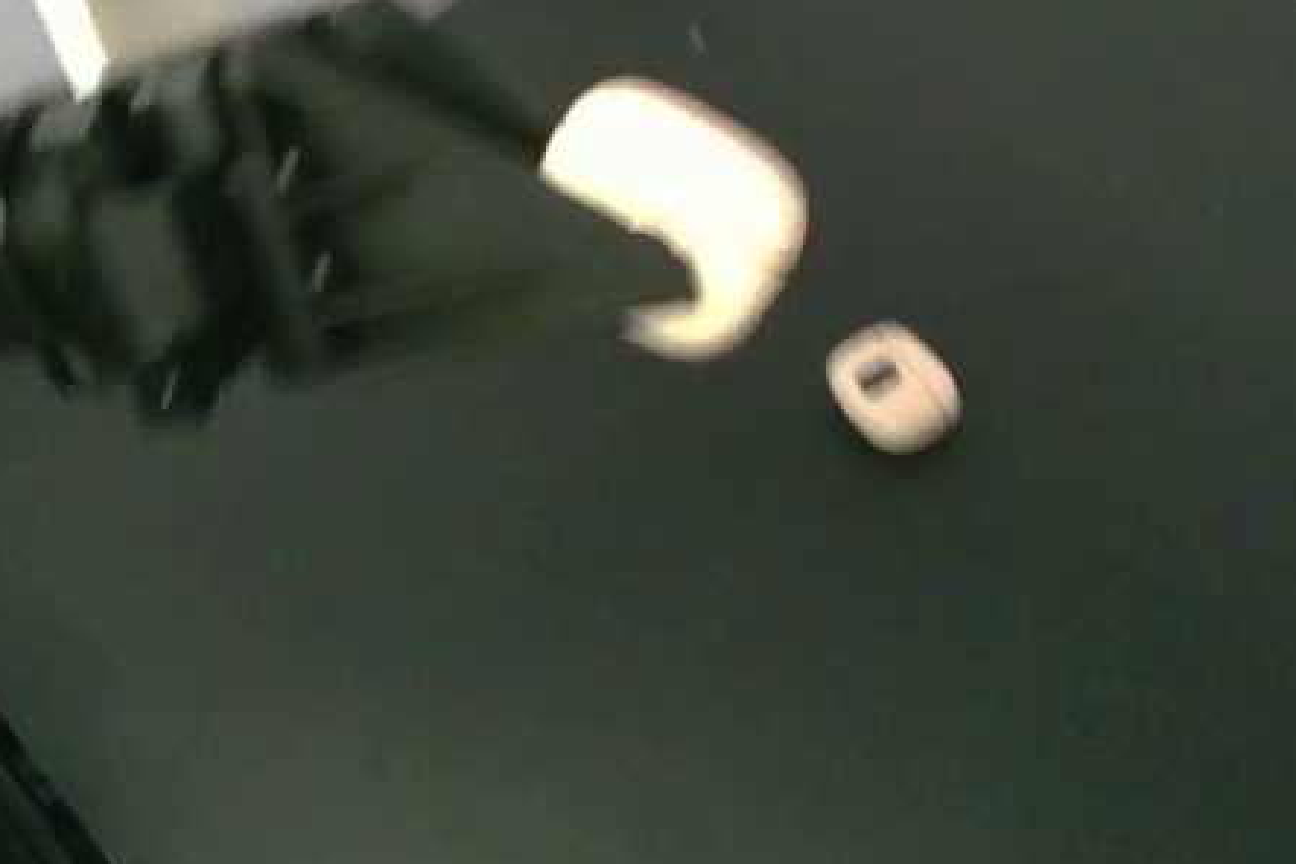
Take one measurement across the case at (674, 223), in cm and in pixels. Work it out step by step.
Physical size ≈ 5.4 cm
Opposite edges: (549, 140), (777, 293)
Size in pixels = √((777 - 549)² + (293 - 140)²) = 275 px
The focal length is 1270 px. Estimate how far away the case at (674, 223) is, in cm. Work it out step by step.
Distance from the camera = focal length × physical size / size in pixels = 1270 × 5.4 / 275 = 24.9 cm
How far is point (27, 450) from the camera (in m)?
0.670
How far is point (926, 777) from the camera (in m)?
0.445
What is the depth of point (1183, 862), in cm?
40.7
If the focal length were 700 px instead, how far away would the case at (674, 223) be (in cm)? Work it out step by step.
Distance from the camera = focal length × physical size / size in pixels = 700 × 5.4 / 275 = 13.7 cm
